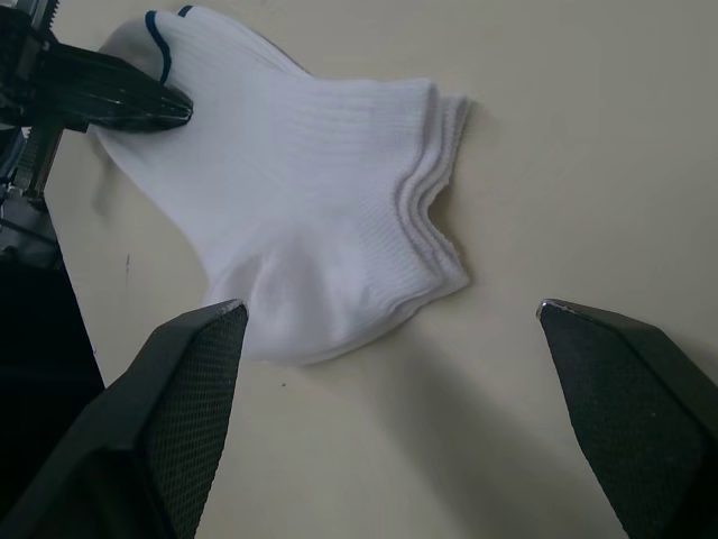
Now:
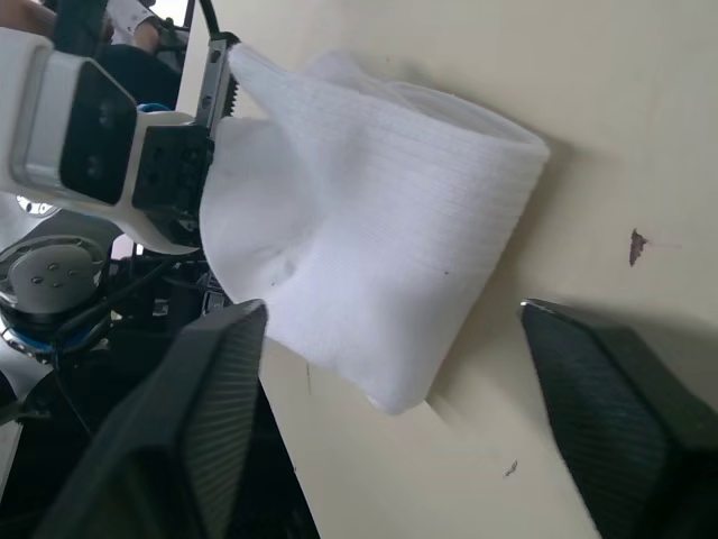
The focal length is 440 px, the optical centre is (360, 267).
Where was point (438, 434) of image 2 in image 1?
hidden
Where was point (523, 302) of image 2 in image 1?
moved
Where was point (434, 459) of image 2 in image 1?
hidden
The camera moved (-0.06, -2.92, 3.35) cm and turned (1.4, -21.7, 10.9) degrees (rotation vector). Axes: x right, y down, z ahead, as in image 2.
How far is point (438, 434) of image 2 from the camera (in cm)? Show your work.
Match in image 1: hidden, so can't triangulate
Depth by eye ≈ 12.8 cm
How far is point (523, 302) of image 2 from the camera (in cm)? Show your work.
Match in image 1: it moved, so can't triangulate
Depth by eye ≈ 10.3 cm
